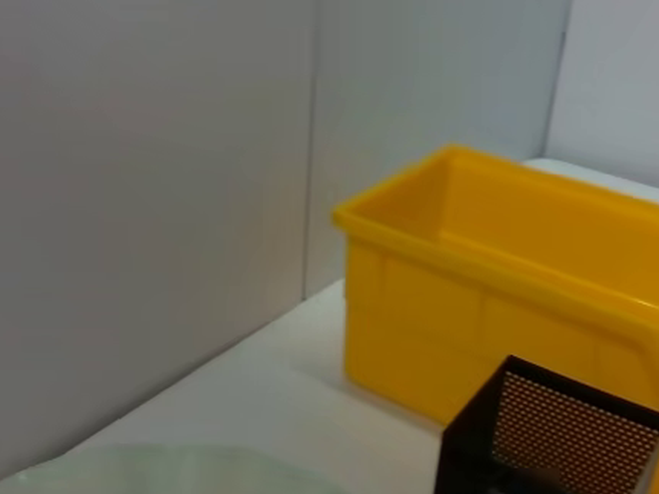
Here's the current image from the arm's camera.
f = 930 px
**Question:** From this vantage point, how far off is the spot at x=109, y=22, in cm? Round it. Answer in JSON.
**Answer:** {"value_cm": 43}

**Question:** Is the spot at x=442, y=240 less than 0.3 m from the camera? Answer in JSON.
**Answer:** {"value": false}

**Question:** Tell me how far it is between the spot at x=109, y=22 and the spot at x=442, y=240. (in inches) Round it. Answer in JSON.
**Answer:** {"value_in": 11}

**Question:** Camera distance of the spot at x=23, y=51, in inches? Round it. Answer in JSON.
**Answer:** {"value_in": 16}

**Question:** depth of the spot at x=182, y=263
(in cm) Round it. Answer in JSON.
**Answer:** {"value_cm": 53}

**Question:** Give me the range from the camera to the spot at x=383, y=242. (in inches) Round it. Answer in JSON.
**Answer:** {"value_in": 20}

